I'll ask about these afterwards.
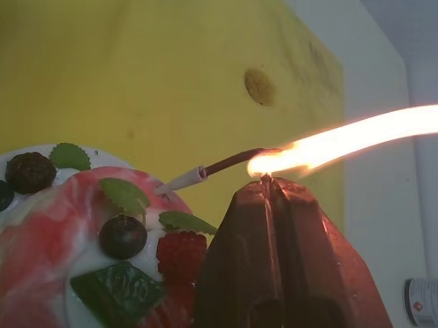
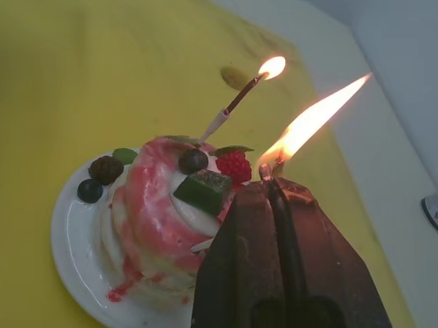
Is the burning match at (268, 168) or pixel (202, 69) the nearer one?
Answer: The burning match at (268, 168) is closer to the camera.
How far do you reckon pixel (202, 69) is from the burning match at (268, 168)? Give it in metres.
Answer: Just about 0.285m.
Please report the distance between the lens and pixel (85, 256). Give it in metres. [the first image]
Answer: Estimated at 0.110m.
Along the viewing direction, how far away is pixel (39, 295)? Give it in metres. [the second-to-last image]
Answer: Roughly 0.106m.
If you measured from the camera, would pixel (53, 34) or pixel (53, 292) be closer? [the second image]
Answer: Pixel (53, 292), I think.
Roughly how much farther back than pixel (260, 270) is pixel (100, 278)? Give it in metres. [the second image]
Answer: 0.122m.
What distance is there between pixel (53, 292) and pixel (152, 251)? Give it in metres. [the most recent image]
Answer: It comes to 0.065m.
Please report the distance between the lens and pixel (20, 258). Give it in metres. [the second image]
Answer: Roughly 0.184m from the viewpoint.
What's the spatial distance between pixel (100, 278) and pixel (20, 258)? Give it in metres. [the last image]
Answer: Roughly 0.042m.
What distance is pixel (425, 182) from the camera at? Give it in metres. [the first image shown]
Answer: 0.652m or so.
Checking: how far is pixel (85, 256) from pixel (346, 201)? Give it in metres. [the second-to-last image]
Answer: I'd say 0.373m.
